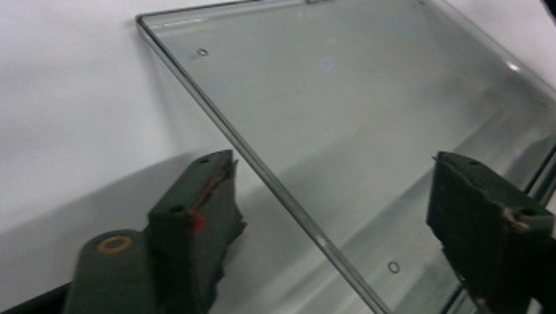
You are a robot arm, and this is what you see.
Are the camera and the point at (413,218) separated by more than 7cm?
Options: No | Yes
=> Yes
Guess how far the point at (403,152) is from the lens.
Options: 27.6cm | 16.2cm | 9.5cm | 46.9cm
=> 16.2cm
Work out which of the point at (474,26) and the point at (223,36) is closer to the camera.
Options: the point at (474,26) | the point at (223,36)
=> the point at (223,36)
